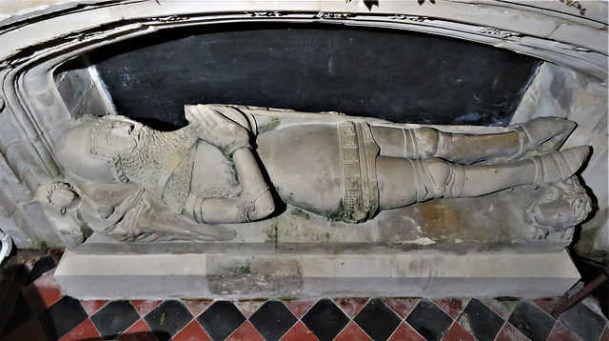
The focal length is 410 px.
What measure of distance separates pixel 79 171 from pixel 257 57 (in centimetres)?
137

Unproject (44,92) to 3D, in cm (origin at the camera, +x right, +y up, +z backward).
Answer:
(-163, 49, -254)

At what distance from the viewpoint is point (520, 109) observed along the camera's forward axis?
325 centimetres

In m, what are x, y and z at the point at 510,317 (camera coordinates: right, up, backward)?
(1.46, -1.04, -2.88)

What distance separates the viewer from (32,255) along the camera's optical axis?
326cm

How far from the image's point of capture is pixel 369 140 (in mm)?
2668

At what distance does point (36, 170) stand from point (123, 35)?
1.16 meters

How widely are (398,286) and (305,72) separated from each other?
1.66m

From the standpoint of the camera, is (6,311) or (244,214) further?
(6,311)

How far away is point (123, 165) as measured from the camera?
99.0 inches

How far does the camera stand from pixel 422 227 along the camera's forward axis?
2764 millimetres

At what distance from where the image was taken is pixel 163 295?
2.97 m

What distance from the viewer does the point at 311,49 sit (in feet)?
9.11

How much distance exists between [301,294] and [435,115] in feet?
5.77

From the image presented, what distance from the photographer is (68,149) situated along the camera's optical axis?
2477mm

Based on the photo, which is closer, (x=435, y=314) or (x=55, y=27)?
(x=55, y=27)

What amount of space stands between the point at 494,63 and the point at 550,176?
884 mm

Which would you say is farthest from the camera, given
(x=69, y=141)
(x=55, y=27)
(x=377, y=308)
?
(x=377, y=308)

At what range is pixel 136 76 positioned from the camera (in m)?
2.96

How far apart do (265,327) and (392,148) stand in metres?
1.53

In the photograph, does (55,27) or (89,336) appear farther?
(89,336)

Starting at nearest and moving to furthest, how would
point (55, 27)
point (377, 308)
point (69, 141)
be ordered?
point (55, 27)
point (69, 141)
point (377, 308)

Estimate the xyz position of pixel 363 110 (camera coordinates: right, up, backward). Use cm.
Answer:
(46, 47, -322)
